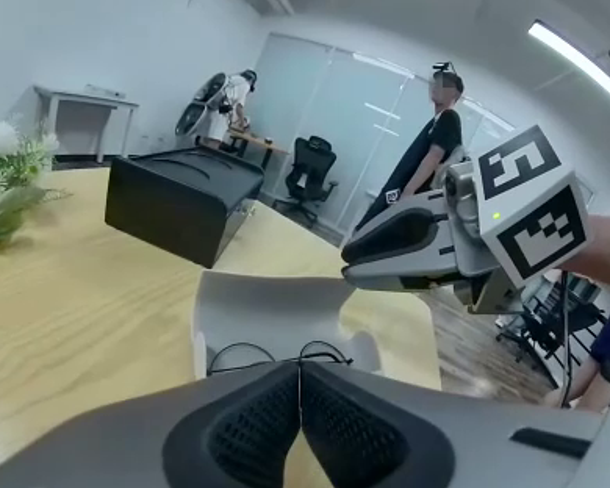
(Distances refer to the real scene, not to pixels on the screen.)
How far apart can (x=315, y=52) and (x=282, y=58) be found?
55.0cm

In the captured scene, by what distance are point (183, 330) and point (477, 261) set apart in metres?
0.228

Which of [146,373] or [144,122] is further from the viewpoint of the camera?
[144,122]

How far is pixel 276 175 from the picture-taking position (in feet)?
11.758

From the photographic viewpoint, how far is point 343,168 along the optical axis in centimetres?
338.6

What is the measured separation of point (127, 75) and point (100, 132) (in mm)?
702

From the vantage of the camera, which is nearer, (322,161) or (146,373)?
(146,373)

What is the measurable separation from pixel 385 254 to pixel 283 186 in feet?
11.586

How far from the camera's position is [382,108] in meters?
3.023

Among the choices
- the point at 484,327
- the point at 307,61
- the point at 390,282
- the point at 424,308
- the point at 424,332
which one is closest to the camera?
the point at 390,282

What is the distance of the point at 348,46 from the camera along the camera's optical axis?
2929 mm

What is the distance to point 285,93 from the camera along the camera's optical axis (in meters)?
3.378

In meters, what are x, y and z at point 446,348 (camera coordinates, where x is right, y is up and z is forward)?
(1.425, -1.043, 2.069)

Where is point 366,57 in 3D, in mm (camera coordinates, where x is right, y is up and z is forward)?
(907, 2733, 2894)

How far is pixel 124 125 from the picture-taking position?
2261 mm

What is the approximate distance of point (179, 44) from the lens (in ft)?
7.336

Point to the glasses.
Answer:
(279, 355)

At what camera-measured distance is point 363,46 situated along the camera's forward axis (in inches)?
112.71
